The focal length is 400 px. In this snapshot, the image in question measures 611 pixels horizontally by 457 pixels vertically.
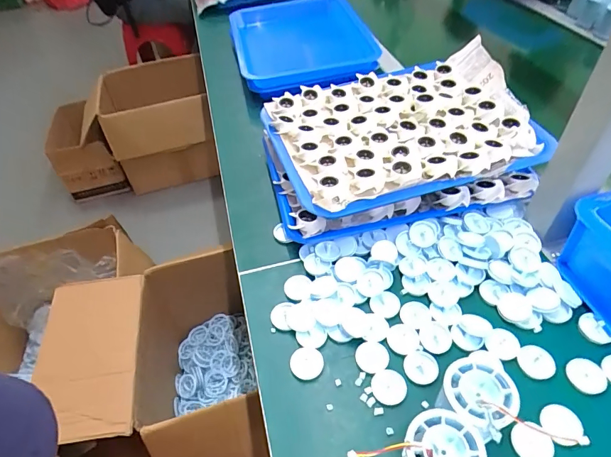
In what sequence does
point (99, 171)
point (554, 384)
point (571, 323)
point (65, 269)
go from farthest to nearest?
point (99, 171) → point (65, 269) → point (571, 323) → point (554, 384)

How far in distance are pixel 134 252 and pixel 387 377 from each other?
0.840 meters

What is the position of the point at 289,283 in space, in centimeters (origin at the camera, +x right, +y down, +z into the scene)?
(-1.8, 6.3, 45.6)

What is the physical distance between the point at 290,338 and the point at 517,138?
36.1cm

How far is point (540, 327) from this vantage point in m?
0.399

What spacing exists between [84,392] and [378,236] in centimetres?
60.8

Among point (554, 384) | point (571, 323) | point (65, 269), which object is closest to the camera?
point (554, 384)

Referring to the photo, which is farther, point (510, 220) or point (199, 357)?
point (199, 357)

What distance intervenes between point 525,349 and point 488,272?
87 millimetres

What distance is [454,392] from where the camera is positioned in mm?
318

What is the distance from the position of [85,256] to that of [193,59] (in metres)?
0.947

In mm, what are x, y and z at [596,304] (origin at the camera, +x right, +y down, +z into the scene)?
(294, 77, 406)

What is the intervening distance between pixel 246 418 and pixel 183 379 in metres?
0.392

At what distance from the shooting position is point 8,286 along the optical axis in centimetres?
101.7

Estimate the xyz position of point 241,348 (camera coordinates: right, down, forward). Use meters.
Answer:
(-0.162, 0.308, 1.025)

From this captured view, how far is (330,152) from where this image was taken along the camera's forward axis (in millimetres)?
499

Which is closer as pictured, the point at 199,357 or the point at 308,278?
the point at 308,278

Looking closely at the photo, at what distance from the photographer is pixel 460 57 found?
0.604m

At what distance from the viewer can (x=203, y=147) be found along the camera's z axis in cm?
143.3

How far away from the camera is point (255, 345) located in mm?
412

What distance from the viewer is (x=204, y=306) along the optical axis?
1.087 m

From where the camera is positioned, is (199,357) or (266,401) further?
(199,357)

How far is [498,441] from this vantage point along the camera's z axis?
335 mm
